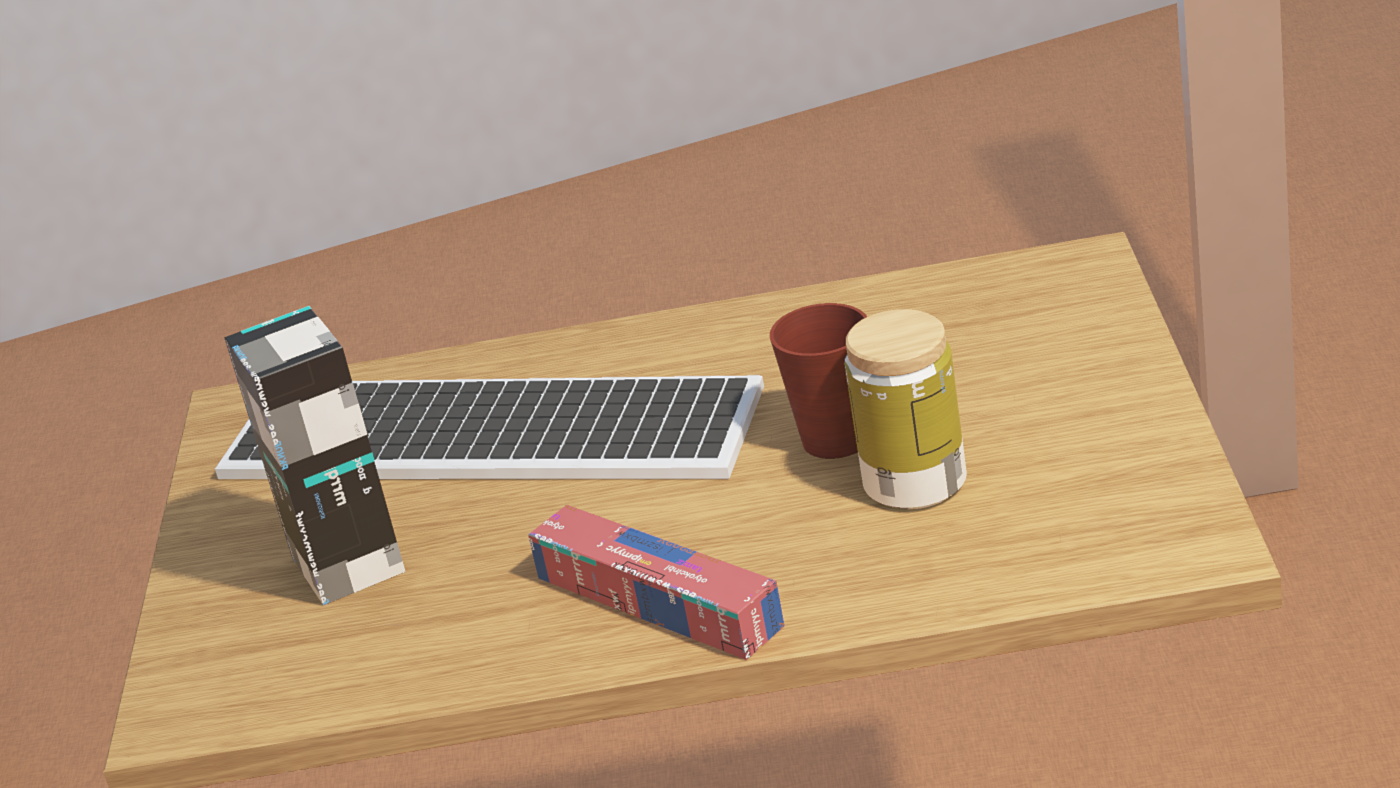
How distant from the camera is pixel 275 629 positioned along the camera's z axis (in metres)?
1.788

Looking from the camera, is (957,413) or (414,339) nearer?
(957,413)

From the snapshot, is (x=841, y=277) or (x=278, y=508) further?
(x=841, y=277)

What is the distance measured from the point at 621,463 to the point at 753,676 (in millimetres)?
270

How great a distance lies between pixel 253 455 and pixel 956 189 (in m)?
2.439

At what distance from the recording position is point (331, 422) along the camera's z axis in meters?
1.741

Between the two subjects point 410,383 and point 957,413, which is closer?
point 957,413

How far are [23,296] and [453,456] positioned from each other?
2.594 meters

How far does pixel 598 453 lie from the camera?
1889mm

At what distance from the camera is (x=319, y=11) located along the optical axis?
4222 mm

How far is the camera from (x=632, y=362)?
2033 mm

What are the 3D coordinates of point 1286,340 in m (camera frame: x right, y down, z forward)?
(0.777, -0.071, 3.199)

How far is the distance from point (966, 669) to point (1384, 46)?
1.888m

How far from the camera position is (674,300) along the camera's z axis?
4060 mm

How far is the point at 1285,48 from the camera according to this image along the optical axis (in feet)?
14.749

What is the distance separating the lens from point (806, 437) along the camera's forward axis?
1860 mm

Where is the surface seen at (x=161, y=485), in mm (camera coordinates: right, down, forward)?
(-852, 145, 3823)

